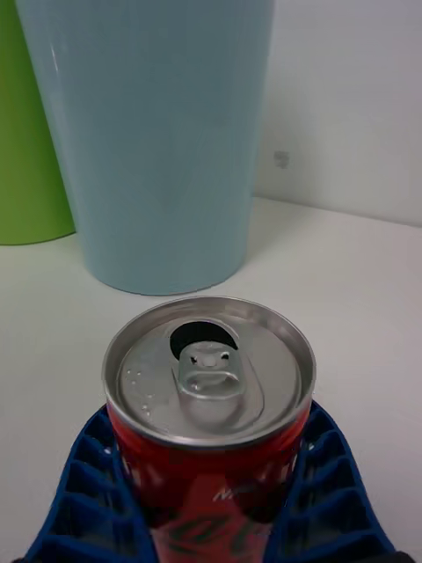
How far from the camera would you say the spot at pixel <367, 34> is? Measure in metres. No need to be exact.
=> 0.30 m.
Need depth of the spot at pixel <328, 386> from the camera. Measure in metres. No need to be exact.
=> 0.20 m.
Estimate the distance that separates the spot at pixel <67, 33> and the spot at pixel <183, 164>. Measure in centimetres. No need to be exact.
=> 9 cm.
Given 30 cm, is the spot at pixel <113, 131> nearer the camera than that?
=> Yep.
